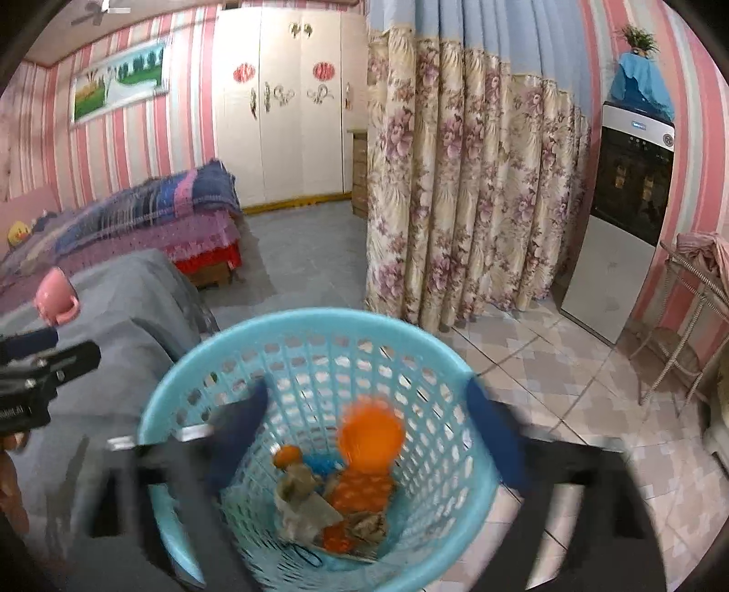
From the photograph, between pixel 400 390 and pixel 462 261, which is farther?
pixel 462 261

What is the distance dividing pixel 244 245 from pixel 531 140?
1744mm

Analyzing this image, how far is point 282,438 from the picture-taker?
0.301 m

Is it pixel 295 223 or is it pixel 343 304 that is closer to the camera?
pixel 343 304

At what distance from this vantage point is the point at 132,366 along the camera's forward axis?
20.3 cm

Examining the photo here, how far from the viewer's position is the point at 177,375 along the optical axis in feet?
0.619

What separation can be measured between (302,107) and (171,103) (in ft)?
4.905

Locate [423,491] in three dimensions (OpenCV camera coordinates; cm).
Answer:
(6.0, 19.9, 23.7)

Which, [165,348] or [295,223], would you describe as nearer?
[165,348]

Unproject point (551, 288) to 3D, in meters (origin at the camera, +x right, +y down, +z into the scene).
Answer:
(1.034, -0.055, 1.315)

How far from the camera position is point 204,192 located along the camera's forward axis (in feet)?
3.367

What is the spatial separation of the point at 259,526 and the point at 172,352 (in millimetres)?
231

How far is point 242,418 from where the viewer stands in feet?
0.251

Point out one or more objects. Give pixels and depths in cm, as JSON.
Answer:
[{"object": "basket", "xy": [192, 392], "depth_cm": 19.9}]

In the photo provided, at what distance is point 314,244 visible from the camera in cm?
177.3

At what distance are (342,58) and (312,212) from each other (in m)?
1.642

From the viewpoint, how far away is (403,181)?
25.14 inches

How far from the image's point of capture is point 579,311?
3.350 feet
